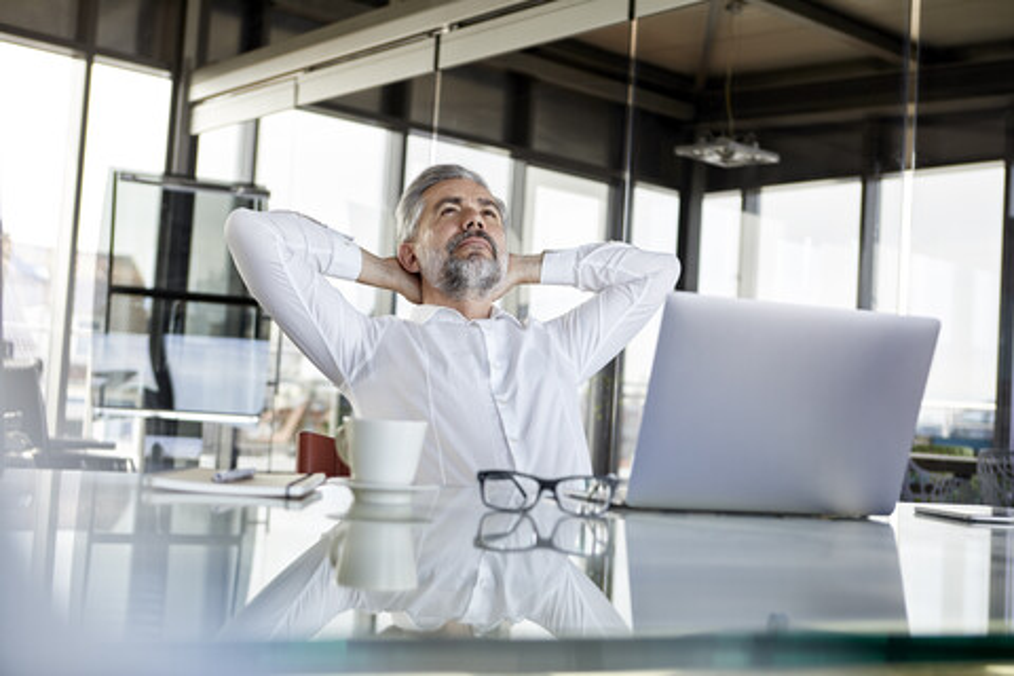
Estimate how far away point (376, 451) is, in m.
1.487
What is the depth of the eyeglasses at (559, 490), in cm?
150.9
